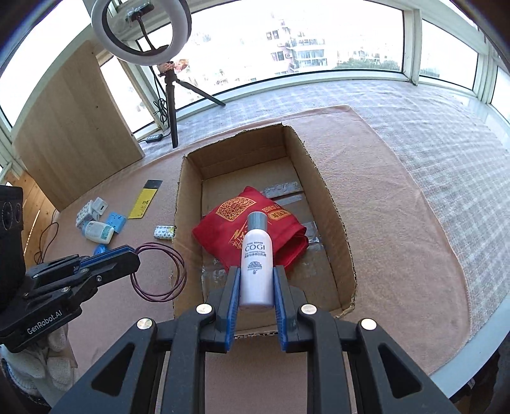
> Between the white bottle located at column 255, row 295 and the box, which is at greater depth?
box
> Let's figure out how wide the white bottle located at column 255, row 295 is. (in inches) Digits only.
0.8
